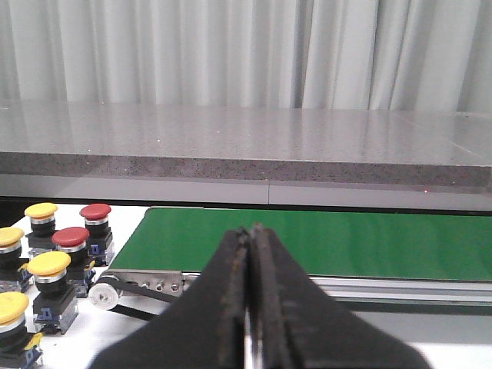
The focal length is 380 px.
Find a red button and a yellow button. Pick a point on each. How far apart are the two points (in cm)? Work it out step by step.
Red button: at (95, 211), depth ≈ 48.7 cm
Yellow button: at (49, 264), depth ≈ 36.9 cm
Offset across the image ≈ 3.7 cm
Depth offset = 48.7 - 36.9 = 11.8 cm
Total distance = sqrt(offset across the image^2 + depth offset^2) = sqrt(3.7^2 + 11.8^2) = 12.4 cm
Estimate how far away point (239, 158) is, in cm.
65.2
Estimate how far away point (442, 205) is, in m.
0.668
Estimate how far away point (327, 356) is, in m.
0.056
